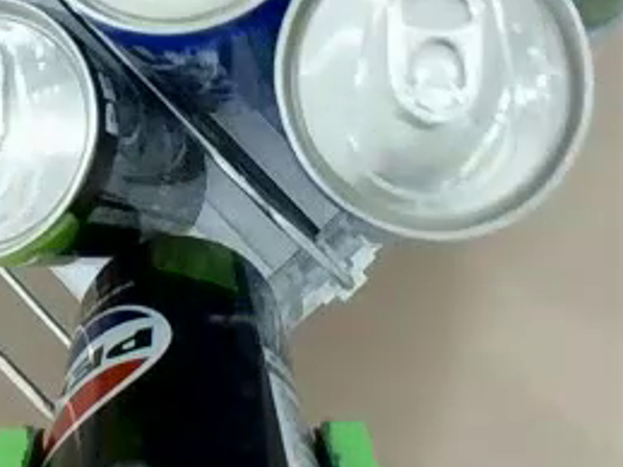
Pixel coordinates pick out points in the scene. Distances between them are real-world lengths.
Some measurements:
- Calculate the distance from pixel x=342, y=85 to pixel x=458, y=145. Round it.
- The distance is about 2 cm.
- Distance of pixel x=597, y=410 from the lens? Round it.
- 29 cm or so.
- I want to know how far pixel x=424, y=388 is from the camera. Round it.
- I'd say 28 cm.
- Distance from pixel x=1, y=345 to pixel x=559, y=85? Round it.
- I get 21 cm.
- how much further is pixel x=564, y=422 than pixel x=342, y=85 from the cam
Round it.
- Approximately 15 cm.
- Pixel x=458, y=145 — depth? Round it.
- Maybe 14 cm.
- what depth is pixel x=1, y=345 at
Round it.
- I'd say 28 cm.
- Looking at this photo, what's the depth of pixel x=559, y=85? Round it.
- That's 14 cm.
